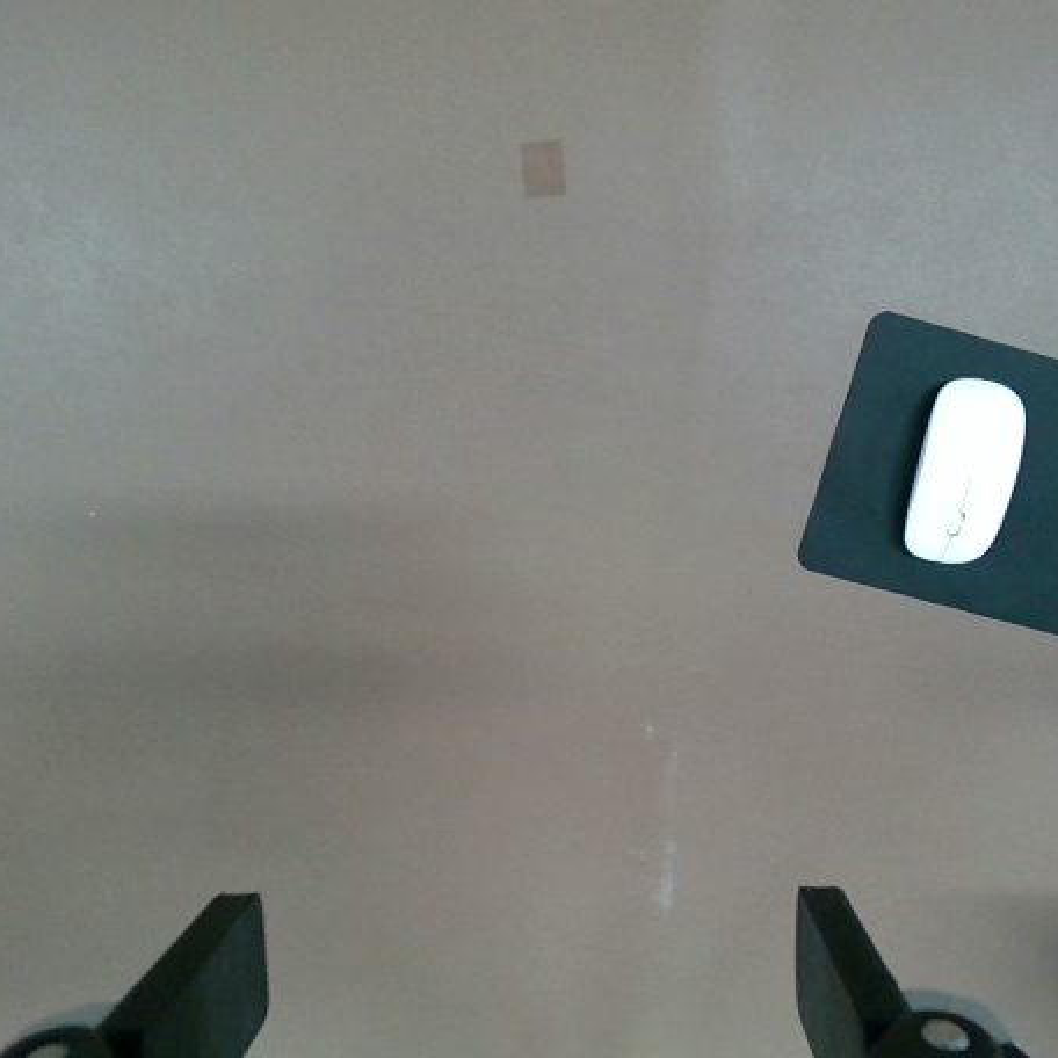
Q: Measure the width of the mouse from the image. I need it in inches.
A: 2.2 inches.
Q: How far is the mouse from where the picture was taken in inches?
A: 20.5 inches.
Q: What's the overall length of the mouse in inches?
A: 4.3 inches.
